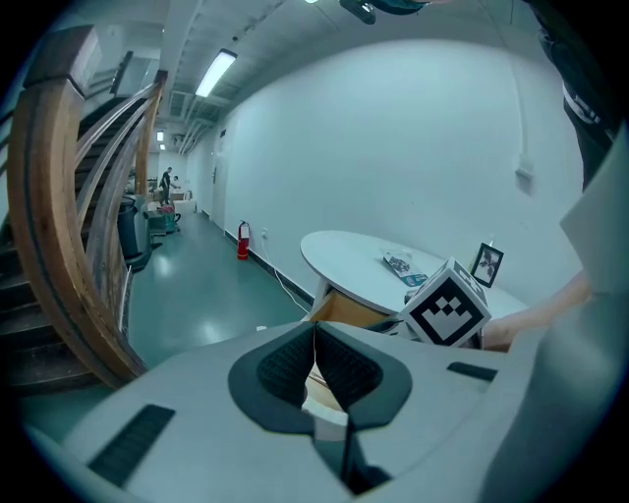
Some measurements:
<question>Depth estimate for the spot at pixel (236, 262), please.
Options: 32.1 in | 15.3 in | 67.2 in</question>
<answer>67.2 in</answer>
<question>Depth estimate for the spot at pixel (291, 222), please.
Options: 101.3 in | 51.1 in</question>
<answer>51.1 in</answer>
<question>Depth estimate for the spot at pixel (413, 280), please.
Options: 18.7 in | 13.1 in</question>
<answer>13.1 in</answer>
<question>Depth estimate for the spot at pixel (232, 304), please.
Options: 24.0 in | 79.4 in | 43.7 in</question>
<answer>43.7 in</answer>
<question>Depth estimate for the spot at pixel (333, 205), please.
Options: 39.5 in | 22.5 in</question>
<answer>39.5 in</answer>
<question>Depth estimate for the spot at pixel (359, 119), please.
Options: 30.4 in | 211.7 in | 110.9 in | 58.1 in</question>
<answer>30.4 in</answer>
